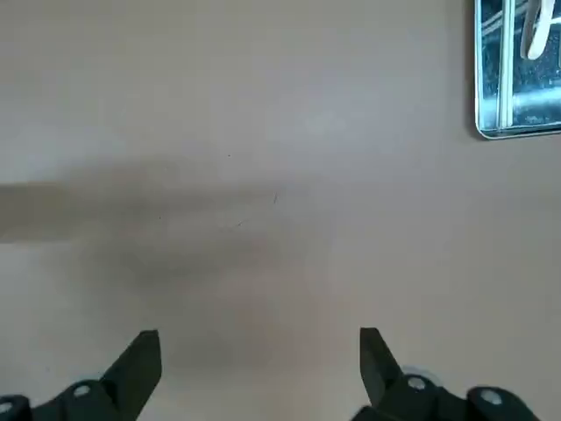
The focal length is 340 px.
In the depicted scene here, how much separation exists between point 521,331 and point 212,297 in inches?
20.29

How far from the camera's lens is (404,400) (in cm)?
8.9

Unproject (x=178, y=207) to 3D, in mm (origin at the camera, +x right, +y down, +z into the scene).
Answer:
(-167, -7, 550)

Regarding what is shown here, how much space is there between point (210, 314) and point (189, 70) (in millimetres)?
395

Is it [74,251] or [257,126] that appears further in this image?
[74,251]

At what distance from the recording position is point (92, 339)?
0.60 metres

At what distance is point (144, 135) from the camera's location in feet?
1.75

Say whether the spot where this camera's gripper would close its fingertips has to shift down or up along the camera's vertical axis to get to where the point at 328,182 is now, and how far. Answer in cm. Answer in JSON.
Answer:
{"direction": "up", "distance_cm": 10.0}

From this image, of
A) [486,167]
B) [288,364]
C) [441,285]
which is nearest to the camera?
[486,167]

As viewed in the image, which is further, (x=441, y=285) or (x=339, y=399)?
(x=339, y=399)

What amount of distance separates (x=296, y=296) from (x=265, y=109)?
30.4 centimetres

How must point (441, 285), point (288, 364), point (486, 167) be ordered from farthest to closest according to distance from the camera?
point (288, 364) → point (441, 285) → point (486, 167)

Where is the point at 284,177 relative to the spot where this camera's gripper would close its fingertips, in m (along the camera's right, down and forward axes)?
(0.013, -0.108, 0.378)

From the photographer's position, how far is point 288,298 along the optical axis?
1.857ft

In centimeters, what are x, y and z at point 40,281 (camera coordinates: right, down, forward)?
(-41.8, 12.2, 58.4)

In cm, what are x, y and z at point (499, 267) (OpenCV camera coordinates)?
(34.9, 9.0, 54.0)

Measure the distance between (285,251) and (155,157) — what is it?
10.07 inches

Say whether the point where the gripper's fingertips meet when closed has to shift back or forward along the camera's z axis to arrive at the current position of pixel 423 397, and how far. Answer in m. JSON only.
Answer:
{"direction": "back", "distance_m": 0.066}

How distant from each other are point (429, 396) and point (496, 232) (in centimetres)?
53.3

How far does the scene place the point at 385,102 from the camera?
1.663ft

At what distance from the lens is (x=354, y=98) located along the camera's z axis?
1.667 feet

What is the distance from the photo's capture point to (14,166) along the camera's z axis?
0.55 m

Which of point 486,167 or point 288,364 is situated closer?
point 486,167

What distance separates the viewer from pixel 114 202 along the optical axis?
1.818 feet

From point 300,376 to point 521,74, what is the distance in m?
0.59

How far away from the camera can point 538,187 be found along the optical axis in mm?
516

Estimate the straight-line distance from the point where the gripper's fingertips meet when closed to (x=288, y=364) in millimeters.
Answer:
479
